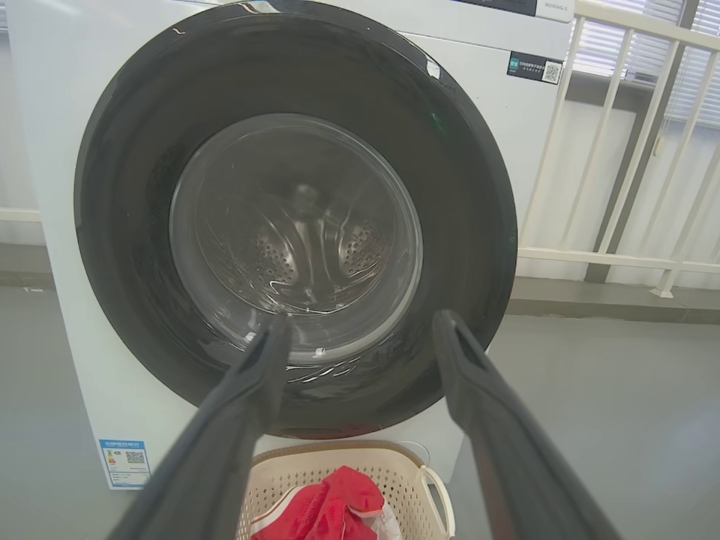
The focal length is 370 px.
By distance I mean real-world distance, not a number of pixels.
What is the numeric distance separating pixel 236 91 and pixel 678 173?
1.77m

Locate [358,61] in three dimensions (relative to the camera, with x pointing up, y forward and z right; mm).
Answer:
(187, 321, -1)

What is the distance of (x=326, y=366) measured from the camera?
0.48 metres

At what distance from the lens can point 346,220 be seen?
482 millimetres

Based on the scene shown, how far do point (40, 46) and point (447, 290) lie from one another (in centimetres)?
49.1

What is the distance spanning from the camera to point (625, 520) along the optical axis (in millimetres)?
628

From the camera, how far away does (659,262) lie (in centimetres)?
149.6

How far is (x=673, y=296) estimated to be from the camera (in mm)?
1504

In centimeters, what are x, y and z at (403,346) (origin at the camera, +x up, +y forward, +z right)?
(-9.6, 45.5, 5.5)

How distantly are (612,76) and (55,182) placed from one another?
160.3 cm

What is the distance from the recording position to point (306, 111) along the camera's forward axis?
0.37m

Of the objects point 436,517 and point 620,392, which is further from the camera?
point 620,392

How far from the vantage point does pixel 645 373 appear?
1.07 metres

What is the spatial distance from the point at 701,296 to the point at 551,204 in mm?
826

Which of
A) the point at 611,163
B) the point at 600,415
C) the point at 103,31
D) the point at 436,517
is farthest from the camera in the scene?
the point at 611,163

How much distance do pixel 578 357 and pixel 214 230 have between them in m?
1.14

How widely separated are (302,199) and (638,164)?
1526 mm

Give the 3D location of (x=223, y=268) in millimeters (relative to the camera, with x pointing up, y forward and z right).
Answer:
(2, 499, -185)

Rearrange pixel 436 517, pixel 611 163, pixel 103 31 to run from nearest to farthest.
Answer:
pixel 103 31, pixel 436 517, pixel 611 163

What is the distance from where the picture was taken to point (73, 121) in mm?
371

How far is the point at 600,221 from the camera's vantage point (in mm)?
1487

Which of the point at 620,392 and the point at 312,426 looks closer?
the point at 312,426
